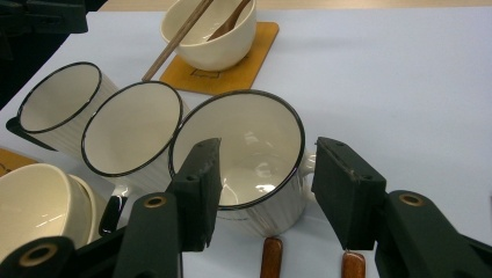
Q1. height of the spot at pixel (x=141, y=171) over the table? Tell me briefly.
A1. The spot at pixel (x=141, y=171) is 0.092m above the table.

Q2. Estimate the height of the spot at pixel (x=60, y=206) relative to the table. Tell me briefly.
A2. Measured up from the table, the spot at pixel (x=60, y=206) is at 0.046m.

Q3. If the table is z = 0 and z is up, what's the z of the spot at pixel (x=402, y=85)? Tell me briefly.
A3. Measured up from the table, the spot at pixel (x=402, y=85) is at 0.000m.

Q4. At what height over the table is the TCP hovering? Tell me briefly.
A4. The tool tip's height over the table is 0.130m.

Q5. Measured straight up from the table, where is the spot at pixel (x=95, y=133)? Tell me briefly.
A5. Measured up from the table, the spot at pixel (x=95, y=133) is at 0.089m.

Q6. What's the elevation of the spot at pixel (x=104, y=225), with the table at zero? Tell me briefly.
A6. Measured up from the table, the spot at pixel (x=104, y=225) is at 0.081m.

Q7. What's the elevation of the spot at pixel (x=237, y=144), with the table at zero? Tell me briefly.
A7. Measured up from the table, the spot at pixel (x=237, y=144) is at 0.038m.

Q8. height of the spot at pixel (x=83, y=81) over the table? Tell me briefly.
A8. The spot at pixel (x=83, y=81) is 0.076m above the table.

